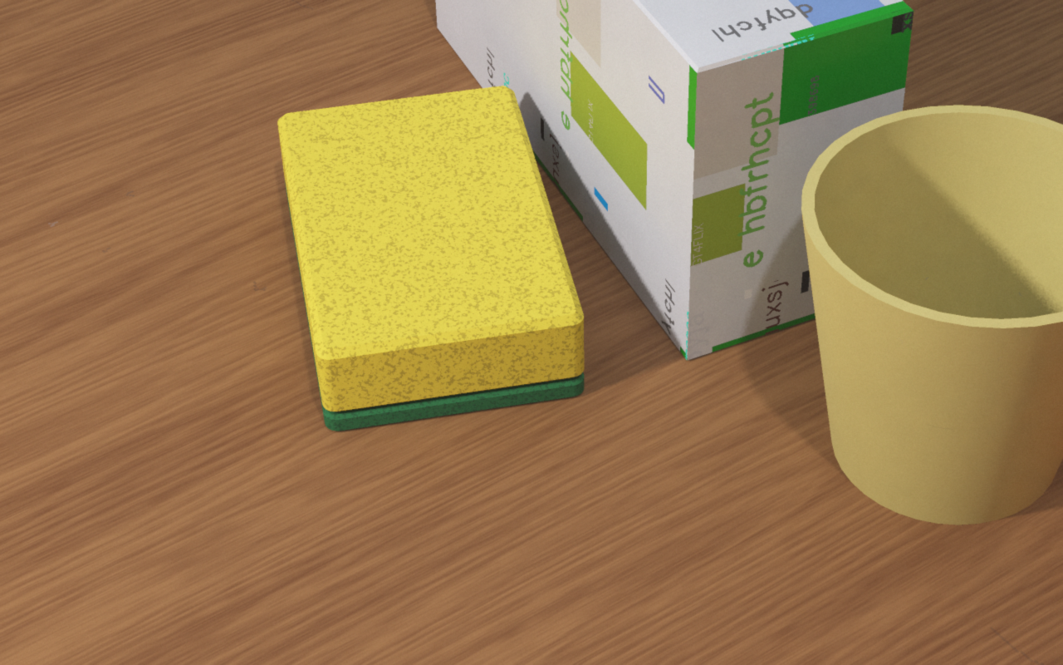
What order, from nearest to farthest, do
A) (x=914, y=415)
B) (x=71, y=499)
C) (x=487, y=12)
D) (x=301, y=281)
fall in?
1. (x=914, y=415)
2. (x=71, y=499)
3. (x=301, y=281)
4. (x=487, y=12)

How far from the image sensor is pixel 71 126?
0.661 m

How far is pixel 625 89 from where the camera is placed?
0.559m

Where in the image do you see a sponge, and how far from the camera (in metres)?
[428, 259], 0.567 metres

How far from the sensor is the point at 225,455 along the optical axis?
0.554 metres

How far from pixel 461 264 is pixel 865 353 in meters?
0.119

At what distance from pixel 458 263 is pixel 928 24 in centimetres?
21.0

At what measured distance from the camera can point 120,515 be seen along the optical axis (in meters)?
0.539

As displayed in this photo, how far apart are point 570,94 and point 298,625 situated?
0.571ft

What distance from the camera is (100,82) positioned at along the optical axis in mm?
678

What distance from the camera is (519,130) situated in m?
0.608

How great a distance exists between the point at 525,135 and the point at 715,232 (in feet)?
0.268

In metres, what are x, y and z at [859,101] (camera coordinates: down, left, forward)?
(-0.058, -0.083, 0.543)

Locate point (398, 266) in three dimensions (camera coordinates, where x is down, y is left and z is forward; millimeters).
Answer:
(-17, 35, 565)

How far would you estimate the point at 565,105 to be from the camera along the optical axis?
1.986 ft

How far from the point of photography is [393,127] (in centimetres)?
61.0

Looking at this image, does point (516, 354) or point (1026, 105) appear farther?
point (1026, 105)

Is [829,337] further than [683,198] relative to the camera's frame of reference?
No
